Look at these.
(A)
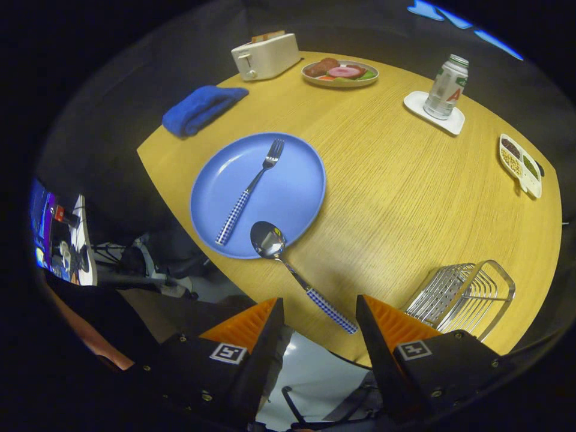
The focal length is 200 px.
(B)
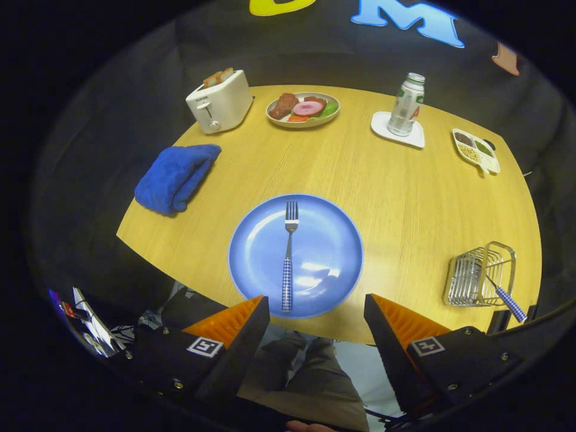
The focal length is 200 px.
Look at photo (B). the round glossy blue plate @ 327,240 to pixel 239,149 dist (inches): 12.9
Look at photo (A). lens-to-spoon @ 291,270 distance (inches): 9.1
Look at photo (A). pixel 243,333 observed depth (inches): 3.6
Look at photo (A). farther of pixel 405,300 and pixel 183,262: pixel 183,262
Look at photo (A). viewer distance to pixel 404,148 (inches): 10.2
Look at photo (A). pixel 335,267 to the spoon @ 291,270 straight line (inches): 2.1
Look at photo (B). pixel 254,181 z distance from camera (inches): 15.1
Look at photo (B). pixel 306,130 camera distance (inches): 17.1
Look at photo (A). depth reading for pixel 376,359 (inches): 2.7
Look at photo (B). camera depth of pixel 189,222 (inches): 14.4
